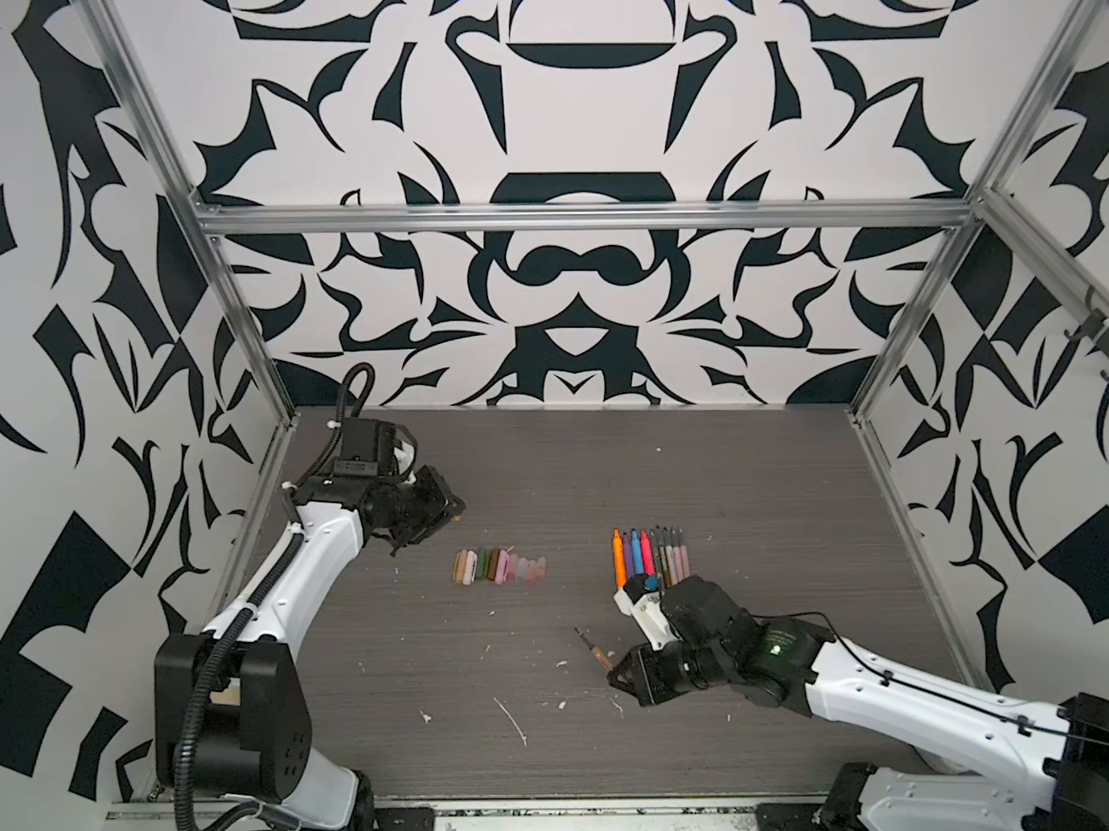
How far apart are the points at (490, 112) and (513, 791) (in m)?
0.920
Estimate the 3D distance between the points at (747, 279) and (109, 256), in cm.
95.4
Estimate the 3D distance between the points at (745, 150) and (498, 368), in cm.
56.5
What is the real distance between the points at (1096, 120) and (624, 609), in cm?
85.3
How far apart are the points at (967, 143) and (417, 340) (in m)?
0.924
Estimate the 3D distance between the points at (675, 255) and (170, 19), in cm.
77.1
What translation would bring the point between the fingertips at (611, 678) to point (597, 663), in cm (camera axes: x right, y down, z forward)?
-1.7, -1.6, 1.1
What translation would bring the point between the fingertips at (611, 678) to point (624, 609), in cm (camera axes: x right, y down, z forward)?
1.2, -9.7, -3.5
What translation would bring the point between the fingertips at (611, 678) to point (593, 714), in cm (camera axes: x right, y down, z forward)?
-1.8, 7.6, 7.6
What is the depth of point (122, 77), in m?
0.787
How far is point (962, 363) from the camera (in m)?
0.986
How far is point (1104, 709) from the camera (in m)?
0.443
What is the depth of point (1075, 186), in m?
0.783
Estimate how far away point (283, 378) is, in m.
1.221
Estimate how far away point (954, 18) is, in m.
0.765
